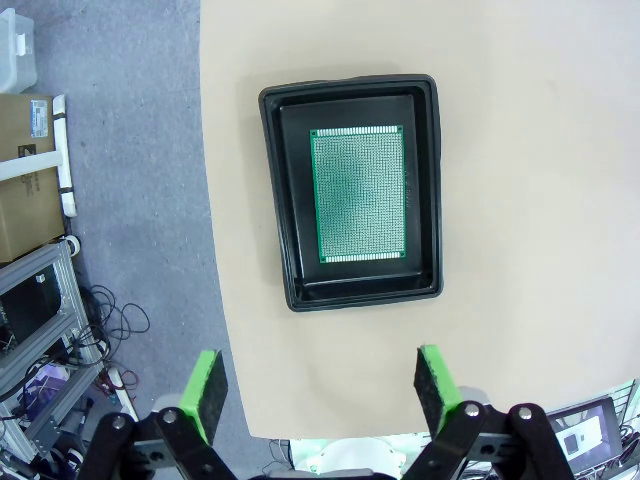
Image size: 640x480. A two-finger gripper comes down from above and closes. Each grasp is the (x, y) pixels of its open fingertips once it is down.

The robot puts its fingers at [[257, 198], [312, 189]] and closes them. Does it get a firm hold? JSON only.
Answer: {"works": true}

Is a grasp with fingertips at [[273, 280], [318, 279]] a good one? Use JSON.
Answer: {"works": false, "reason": "off_balance"}

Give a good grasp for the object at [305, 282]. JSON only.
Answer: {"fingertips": [[408, 189], [444, 186]]}

